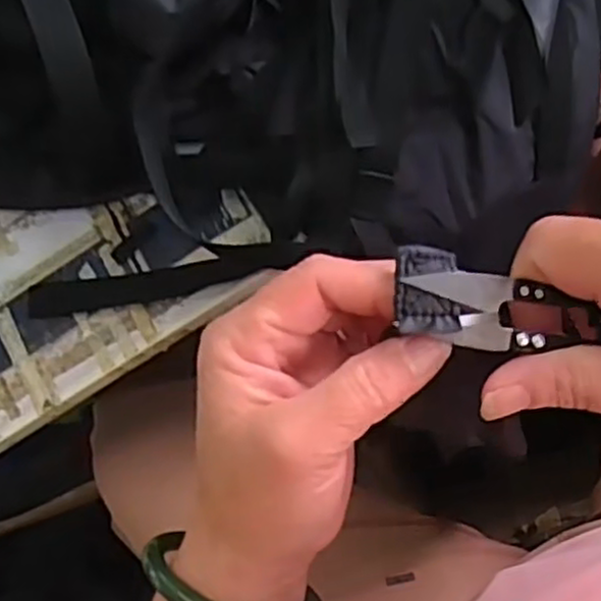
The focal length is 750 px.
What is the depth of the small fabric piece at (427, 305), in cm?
22.9
